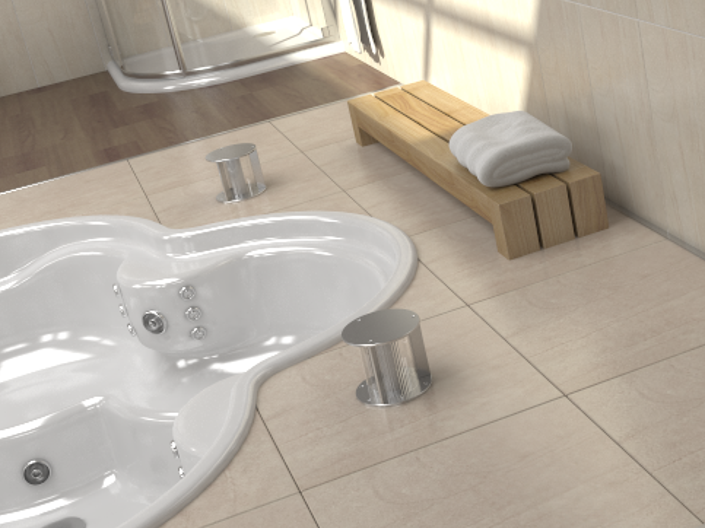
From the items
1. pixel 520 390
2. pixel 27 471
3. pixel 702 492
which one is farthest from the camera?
pixel 27 471

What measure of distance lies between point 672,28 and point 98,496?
209cm

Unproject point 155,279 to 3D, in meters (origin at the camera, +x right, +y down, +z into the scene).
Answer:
(-0.51, 0.04, 3.50)

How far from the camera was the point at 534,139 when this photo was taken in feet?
9.75

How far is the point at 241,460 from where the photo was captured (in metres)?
2.38

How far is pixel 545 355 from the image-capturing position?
8.14 ft

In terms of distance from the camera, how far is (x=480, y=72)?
382 cm

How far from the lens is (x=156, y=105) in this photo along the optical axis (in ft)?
17.0

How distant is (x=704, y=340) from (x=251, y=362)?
5.09 ft

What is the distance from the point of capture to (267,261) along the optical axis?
354 cm

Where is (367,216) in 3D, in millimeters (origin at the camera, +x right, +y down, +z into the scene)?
(39, -124, 3387)

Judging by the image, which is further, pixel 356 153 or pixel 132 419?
pixel 356 153

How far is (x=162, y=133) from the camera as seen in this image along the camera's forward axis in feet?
15.6

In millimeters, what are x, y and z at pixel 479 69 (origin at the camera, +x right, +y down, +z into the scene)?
(377, -581, 3825)

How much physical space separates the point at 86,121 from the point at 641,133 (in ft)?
9.43

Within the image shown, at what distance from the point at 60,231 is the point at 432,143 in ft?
3.91

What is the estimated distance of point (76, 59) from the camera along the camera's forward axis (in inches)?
238

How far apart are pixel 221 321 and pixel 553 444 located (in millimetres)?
1544

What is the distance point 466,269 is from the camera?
2.97 m

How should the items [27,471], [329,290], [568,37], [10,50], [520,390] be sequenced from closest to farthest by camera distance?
1. [520,390]
2. [568,37]
3. [329,290]
4. [27,471]
5. [10,50]

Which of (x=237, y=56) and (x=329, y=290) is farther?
(x=237, y=56)

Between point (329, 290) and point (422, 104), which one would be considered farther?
point (422, 104)

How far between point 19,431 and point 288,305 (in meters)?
0.81
